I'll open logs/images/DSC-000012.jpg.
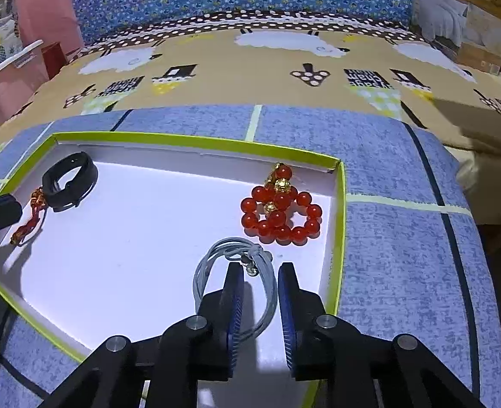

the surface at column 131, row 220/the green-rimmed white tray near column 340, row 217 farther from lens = The surface at column 131, row 220.
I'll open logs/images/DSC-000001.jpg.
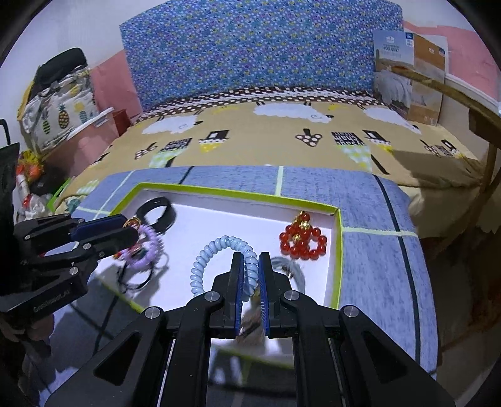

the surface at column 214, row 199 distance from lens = 23 cm.
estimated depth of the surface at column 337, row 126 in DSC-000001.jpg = 58 cm.
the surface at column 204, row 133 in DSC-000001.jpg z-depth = 63 cm.
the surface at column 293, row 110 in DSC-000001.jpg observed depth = 74 cm.
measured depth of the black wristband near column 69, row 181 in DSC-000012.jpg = 18 cm.
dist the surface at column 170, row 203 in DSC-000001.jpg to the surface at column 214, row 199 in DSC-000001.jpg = 6 cm.
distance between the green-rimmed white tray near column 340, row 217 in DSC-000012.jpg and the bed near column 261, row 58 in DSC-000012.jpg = 57 cm.
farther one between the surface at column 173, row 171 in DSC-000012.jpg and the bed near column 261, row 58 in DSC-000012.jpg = The bed near column 261, row 58 in DSC-000012.jpg.
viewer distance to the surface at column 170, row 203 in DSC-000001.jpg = 24 cm.
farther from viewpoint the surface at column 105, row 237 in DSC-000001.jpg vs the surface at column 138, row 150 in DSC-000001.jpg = The surface at column 138, row 150 in DSC-000001.jpg.
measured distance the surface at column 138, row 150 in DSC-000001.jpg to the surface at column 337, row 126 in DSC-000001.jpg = 73 cm.
